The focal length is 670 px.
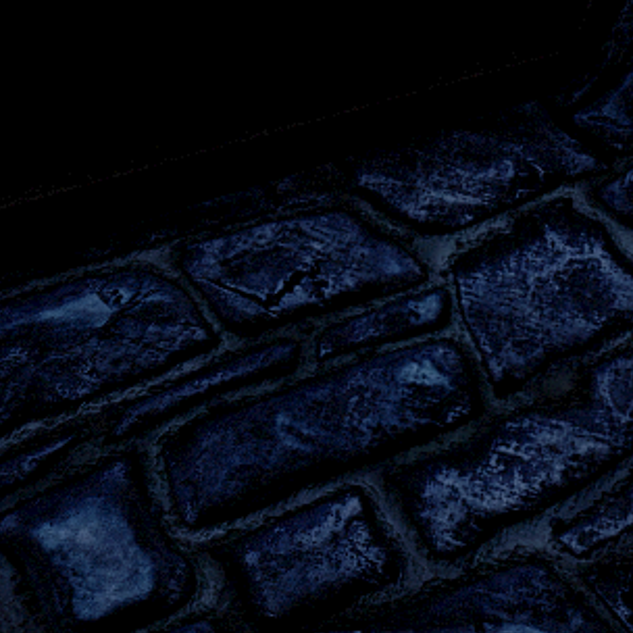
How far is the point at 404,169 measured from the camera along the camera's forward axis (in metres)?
2.70

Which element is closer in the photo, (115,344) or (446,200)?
(115,344)

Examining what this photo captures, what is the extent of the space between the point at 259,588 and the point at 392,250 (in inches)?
50.0

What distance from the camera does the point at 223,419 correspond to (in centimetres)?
199

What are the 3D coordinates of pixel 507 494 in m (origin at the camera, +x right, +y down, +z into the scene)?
(0.57, 0.54, 1.93)

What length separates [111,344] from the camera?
2107 mm

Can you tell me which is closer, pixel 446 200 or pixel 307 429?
pixel 307 429

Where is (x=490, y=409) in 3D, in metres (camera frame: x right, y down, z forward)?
(0.56, 0.30, 2.09)

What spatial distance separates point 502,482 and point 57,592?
49.3 inches

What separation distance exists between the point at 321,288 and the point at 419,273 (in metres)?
0.37

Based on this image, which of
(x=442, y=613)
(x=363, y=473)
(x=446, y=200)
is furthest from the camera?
(x=446, y=200)

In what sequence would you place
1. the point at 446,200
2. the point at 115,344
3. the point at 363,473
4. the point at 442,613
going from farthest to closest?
1. the point at 446,200
2. the point at 115,344
3. the point at 363,473
4. the point at 442,613

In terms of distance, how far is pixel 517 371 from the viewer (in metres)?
2.19

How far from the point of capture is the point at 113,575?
5.60ft

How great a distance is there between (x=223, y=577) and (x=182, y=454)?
0.37 metres

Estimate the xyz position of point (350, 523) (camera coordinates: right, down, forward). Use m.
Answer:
(0.10, 0.59, 1.84)

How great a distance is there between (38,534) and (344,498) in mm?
812

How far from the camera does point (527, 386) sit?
216cm

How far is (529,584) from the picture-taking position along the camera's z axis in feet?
5.84

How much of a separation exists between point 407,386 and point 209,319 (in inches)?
26.6

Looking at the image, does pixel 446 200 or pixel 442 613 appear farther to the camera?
pixel 446 200

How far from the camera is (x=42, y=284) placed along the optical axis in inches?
87.2

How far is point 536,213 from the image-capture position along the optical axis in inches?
104
